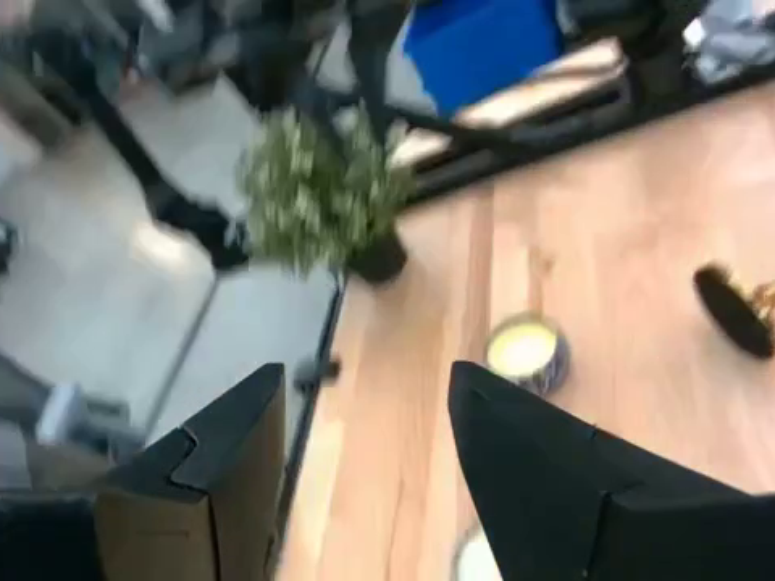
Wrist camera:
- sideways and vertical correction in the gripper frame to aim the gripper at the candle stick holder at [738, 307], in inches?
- right: 9.7 inches, down: 2.5 inches
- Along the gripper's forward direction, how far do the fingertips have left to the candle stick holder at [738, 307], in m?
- 0.197 metres
